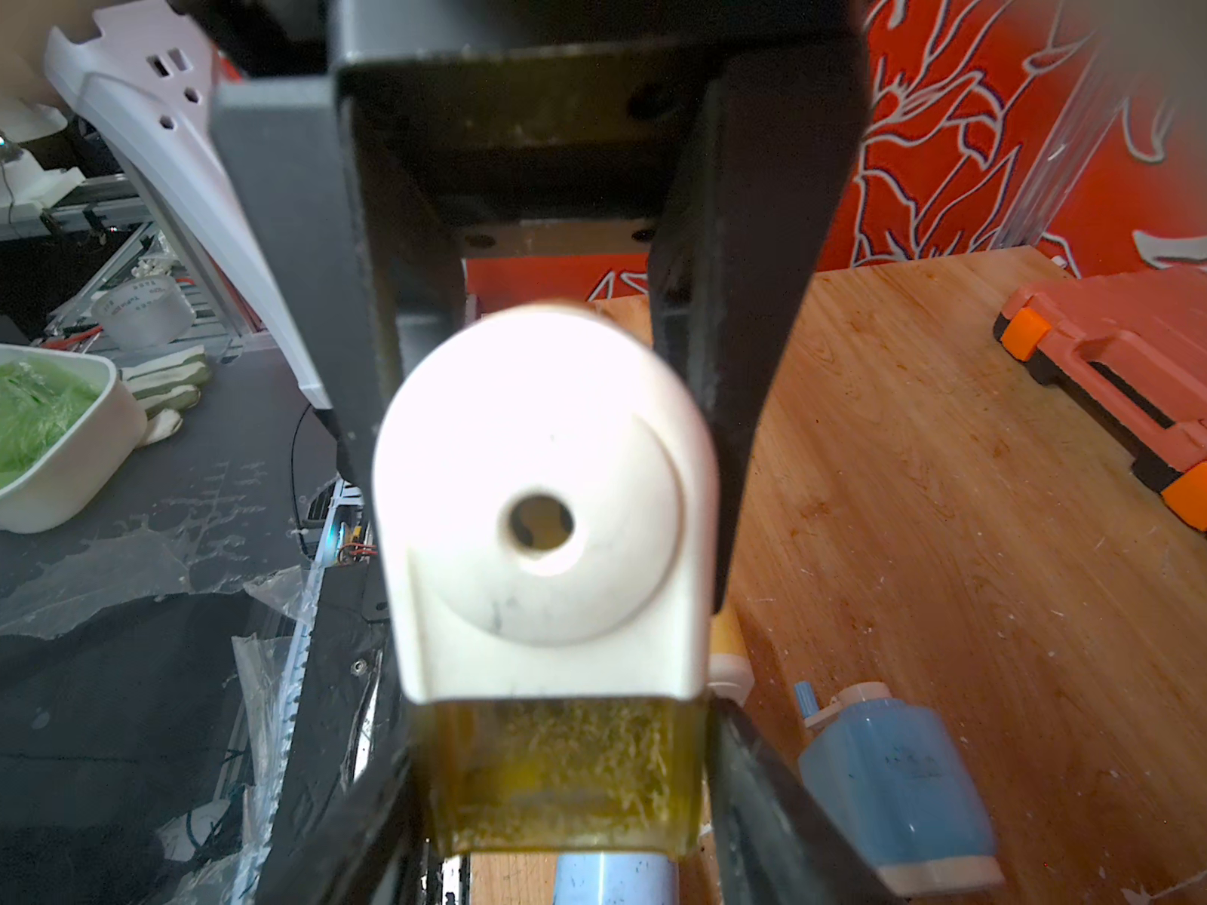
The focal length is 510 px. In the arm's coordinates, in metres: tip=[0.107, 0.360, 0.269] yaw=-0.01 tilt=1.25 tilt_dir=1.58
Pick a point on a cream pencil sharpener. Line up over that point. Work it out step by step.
Cream pencil sharpener: at (542, 501)
Spot straight below the gripper: (591, 868)
Gap right in the image ≈ -0.001 m
Gap up in the image ≈ 0.008 m
Image right, in the arm's axes = (cos(yaw), sin(yaw)) = (cos(-0.01), sin(-0.01)) = (1.000, -0.010)
Image up, in the arm's axes = (-sin(yaw), cos(yaw)) = (0.010, 1.000)
Move = gap right * image right + gap up * image up = -0.001 * (1.000, -0.010) + 0.008 * (0.010, 1.000) = (-0.001, 0.008) m
Target = tip + move = (0.107, 0.360) + (-0.001, 0.008) = (0.106, 0.368) m
Distance to move = sqrt((-0.001)^2 + 0.008^2) = 0.008 m
Lined up before moving (within 0.02 m)? 0.008 < 0.02, so yes
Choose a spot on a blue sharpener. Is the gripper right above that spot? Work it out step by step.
Blue sharpener: at (894, 784)
Spot straight below the gripper: (591, 868)
Gap right in the image ≈ 0.139 m
Gap up in the image ≈ 0.030 m
Image right, in the arm's axes = (cos(yaw), sin(yaw)) = (cos(-0.01), sin(-0.01)) = (1.000, -0.010)
Image up, in the arm's axes = (-sin(yaw), cos(yaw)) = (0.010, 1.000)
Move = gap right * image right + gap up * image up = 0.139 * (1.000, -0.010) + 0.030 * (0.010, 1.000) = (0.139, 0.029) m
Target = tip + move = (0.107, 0.360) + (0.139, 0.029) = (0.246, 0.389) m
Distance to move = sqrt(0.139^2 + 0.029^2) = 0.142 m
Lined up (within 0.02 m)? 0.142 >= 0.02, so no
